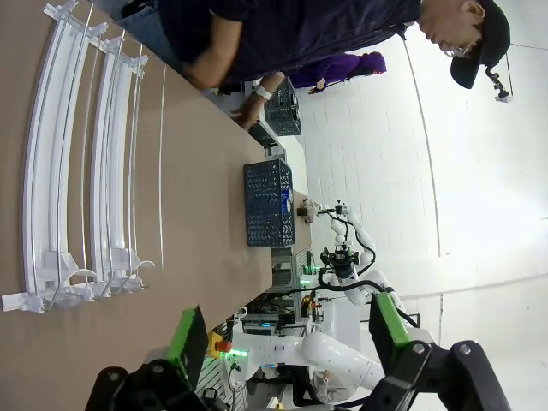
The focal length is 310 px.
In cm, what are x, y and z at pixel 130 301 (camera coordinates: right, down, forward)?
(-23.6, 12.7, 43.9)

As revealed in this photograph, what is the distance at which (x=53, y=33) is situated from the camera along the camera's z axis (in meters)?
0.272

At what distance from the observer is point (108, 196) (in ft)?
1.324

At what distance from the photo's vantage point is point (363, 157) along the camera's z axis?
4483 mm

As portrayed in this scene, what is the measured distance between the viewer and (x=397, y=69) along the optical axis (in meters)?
4.258

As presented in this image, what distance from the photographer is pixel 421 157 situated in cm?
418.8

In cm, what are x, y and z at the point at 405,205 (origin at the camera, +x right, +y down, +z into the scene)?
(182.9, -23.7, 427.0)

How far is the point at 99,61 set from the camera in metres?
0.372

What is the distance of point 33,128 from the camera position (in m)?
0.268

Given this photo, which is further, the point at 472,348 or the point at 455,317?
the point at 455,317

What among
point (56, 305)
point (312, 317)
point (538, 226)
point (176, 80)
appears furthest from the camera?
point (538, 226)

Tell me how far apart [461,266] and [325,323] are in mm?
2405

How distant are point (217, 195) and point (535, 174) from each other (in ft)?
15.541

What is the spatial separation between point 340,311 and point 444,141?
9.737 ft

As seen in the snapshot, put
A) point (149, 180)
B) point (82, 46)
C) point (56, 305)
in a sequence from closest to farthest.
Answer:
point (56, 305) → point (82, 46) → point (149, 180)

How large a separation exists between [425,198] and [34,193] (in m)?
4.580

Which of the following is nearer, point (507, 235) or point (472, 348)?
point (472, 348)

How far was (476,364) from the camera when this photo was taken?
0.269 feet

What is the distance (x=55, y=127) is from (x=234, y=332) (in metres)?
1.003

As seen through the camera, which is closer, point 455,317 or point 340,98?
point 455,317

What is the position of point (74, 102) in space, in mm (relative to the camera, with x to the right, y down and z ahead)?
(-277, -160, 331)

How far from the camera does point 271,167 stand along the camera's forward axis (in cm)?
96.3

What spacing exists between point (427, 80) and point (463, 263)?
9.256ft
